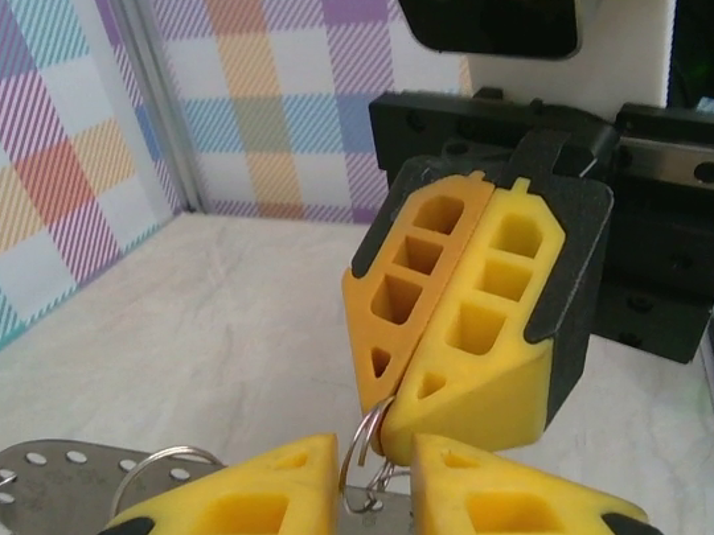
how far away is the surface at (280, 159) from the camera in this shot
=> 0.822 m
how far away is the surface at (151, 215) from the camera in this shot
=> 0.844 m
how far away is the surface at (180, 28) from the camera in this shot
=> 0.759 m
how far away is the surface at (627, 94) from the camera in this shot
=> 0.128 m
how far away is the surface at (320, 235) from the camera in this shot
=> 0.722 m
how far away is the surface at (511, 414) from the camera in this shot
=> 0.107 m
